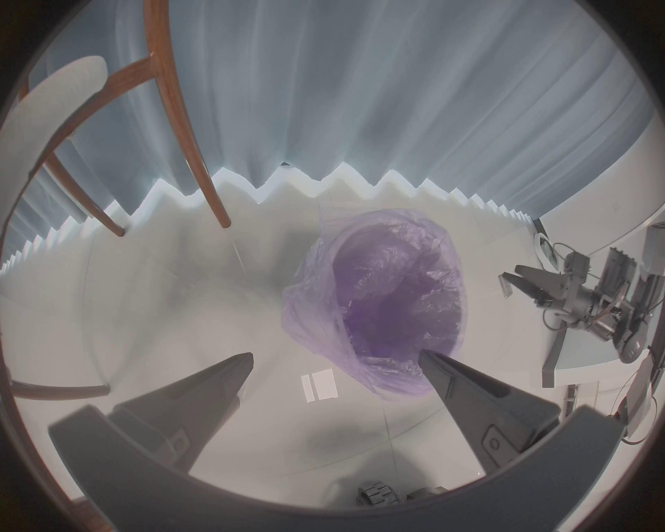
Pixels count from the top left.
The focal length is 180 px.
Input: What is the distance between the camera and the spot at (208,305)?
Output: In camera coordinates, the spot at (208,305) has a depth of 35.6 cm.
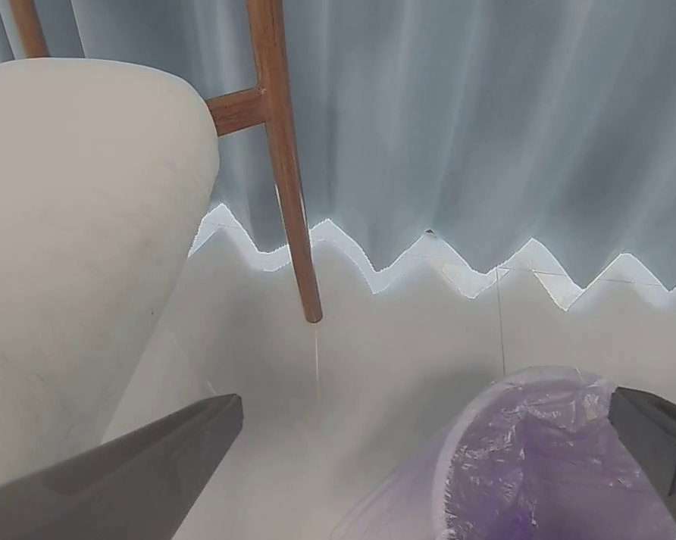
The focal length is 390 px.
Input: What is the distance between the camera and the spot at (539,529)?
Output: In camera coordinates, the spot at (539,529) has a depth of 37.5 cm.
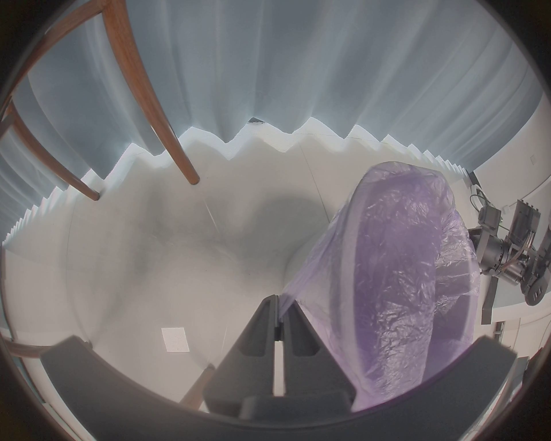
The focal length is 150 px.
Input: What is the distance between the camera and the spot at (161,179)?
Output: In camera coordinates, the spot at (161,179) has a depth of 33.6 cm.
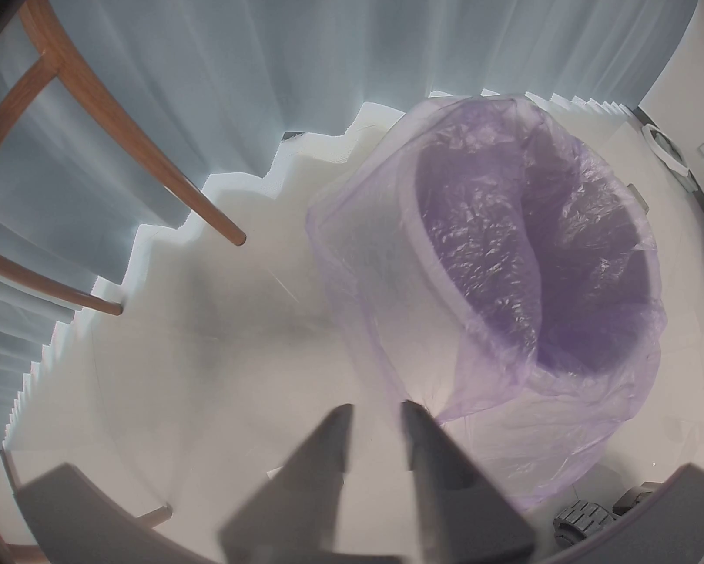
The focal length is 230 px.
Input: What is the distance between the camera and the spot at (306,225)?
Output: In camera coordinates, the spot at (306,225) has a depth of 40.5 cm.
